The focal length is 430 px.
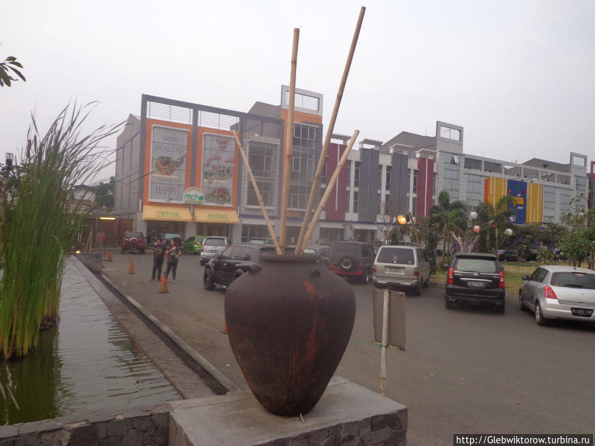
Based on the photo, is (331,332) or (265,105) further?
(265,105)

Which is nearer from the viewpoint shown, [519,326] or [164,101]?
[519,326]

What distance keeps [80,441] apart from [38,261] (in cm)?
235

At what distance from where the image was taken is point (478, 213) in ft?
97.6

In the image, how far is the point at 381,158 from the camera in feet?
168

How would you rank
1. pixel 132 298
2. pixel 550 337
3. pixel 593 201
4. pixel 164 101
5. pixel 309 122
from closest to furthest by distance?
pixel 550 337
pixel 132 298
pixel 164 101
pixel 309 122
pixel 593 201

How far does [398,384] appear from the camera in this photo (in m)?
5.46

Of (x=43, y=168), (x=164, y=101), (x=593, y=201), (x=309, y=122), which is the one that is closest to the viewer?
(x=43, y=168)

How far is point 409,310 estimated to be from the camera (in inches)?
452

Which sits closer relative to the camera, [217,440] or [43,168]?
[217,440]

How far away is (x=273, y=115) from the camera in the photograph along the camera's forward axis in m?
49.7

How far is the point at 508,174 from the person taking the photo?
67688 mm

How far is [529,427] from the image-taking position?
13.9 ft

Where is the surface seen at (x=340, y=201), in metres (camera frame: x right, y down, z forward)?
(4.84, -2.44, 48.44)

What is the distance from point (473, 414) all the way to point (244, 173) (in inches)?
1484

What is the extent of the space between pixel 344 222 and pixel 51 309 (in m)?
42.8

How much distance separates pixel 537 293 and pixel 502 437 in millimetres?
7170

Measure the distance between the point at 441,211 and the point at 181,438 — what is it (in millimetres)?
26715

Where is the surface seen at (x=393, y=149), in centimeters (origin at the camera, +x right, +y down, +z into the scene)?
(1195, -918, 5419)

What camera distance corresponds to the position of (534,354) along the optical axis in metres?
7.24

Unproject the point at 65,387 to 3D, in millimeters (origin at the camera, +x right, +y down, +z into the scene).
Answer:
(-2383, 1693, 4457)

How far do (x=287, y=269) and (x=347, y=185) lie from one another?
46.2m

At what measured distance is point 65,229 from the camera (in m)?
5.13
